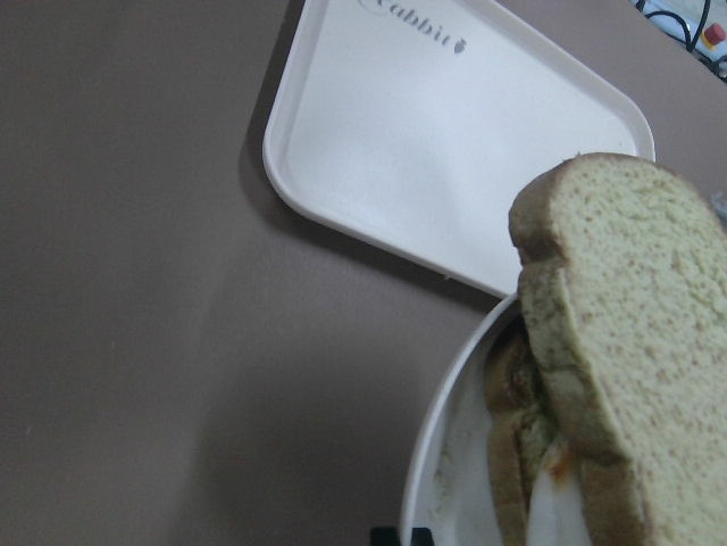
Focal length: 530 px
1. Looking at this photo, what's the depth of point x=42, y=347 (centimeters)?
around 20.2 cm
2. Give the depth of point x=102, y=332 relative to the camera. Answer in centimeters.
around 21.4 cm
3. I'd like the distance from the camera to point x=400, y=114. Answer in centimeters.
around 32.4 cm
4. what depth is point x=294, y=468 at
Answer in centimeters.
around 23.5 cm
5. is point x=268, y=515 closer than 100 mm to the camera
no
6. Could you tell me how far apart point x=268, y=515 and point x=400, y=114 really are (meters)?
around 0.233 m
